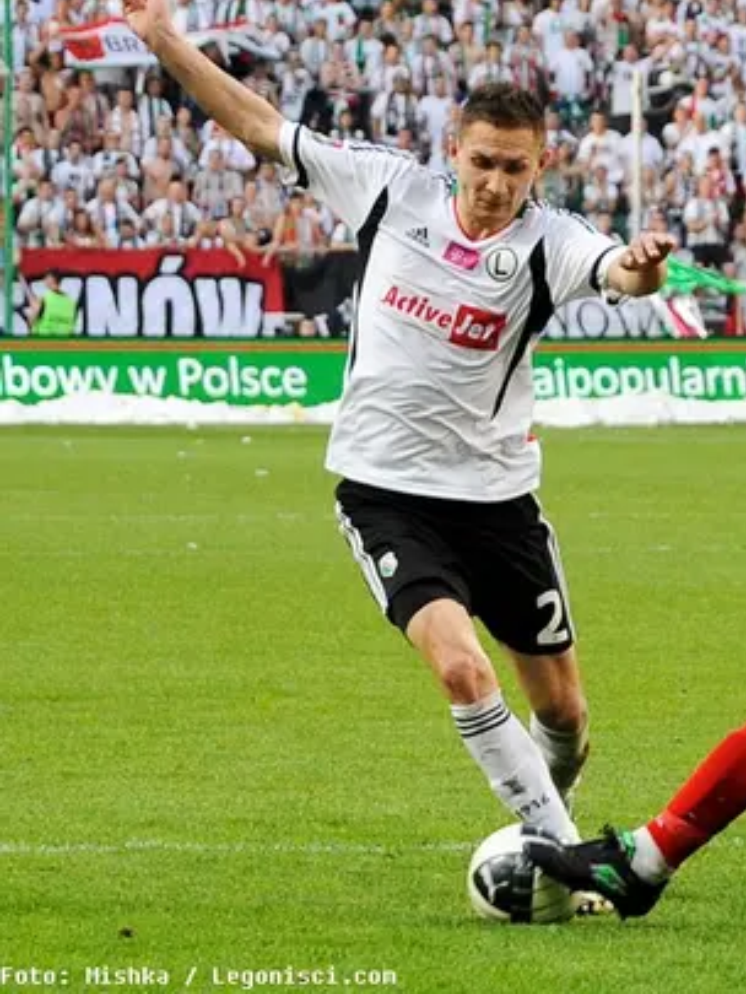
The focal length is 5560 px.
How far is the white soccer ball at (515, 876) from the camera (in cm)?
1378.1
